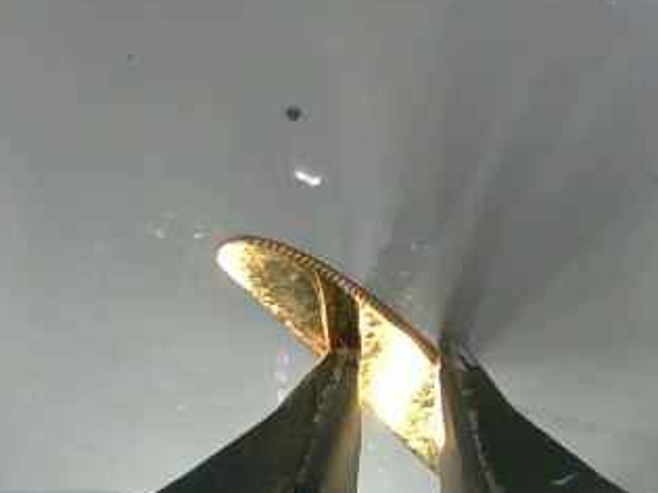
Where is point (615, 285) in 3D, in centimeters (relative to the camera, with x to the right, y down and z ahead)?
(4.7, 0.6, 13.1)

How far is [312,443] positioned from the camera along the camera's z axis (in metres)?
0.095

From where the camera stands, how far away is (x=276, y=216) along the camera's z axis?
12.5cm

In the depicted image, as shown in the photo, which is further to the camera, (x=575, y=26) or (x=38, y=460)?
(x=38, y=460)

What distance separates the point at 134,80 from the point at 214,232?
2.8 cm

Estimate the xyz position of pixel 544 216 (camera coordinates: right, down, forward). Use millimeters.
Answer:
(33, -5, 122)

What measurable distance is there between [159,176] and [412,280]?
4.3 cm

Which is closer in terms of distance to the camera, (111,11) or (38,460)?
(111,11)

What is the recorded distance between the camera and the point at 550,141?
11.2 centimetres

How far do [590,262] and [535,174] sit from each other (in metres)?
0.021

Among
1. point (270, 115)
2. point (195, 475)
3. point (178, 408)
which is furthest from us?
point (178, 408)

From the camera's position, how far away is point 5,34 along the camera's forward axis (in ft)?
0.348

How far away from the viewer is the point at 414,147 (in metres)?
0.115

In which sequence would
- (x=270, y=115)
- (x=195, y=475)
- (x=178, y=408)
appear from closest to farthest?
(x=195, y=475) → (x=270, y=115) → (x=178, y=408)

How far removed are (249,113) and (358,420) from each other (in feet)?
0.176

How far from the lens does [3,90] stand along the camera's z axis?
11.2 cm

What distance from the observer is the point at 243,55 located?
0.106 metres

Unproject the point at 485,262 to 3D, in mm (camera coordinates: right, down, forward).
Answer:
(25, 3, 130)

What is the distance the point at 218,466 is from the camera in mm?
89

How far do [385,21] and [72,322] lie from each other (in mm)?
79

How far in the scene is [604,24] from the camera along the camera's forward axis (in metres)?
0.099

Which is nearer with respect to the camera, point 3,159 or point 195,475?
point 195,475
